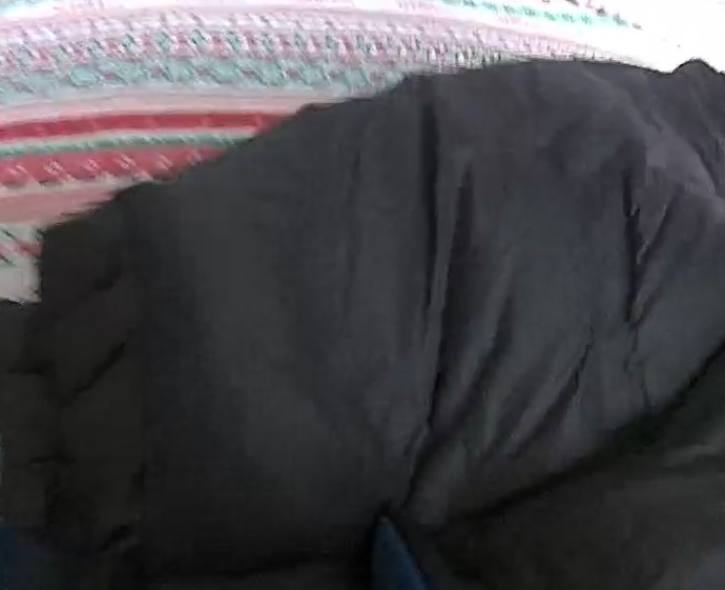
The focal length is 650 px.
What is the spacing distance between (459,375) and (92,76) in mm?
263

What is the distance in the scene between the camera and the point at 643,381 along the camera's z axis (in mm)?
134

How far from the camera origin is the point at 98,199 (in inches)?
9.52

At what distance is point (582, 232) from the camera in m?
0.141

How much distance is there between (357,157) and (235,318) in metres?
0.046

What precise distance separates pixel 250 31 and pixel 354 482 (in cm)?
31.1

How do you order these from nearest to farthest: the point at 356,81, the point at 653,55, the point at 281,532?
the point at 281,532, the point at 356,81, the point at 653,55

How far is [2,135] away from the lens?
0.842ft

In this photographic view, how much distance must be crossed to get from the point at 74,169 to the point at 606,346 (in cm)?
21.5

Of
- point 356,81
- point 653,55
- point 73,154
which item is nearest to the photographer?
point 73,154

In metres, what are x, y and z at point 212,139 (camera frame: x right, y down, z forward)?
(-0.064, -0.070, 0.280)

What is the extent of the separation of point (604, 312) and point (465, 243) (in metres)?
0.034

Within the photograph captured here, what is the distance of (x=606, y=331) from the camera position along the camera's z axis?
0.135 m

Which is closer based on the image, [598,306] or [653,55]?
[598,306]

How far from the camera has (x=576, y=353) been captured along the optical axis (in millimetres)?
132

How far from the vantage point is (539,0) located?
0.475m

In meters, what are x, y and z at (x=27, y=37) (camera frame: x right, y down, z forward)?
(-0.180, -0.154, 0.318)

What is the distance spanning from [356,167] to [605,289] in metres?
0.060

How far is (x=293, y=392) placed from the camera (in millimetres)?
115

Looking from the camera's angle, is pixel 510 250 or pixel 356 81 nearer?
pixel 510 250

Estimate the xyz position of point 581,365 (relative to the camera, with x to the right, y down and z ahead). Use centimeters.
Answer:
(4.7, 1.3, 13.1)

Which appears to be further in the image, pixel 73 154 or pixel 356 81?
pixel 356 81

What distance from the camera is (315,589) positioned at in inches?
4.41
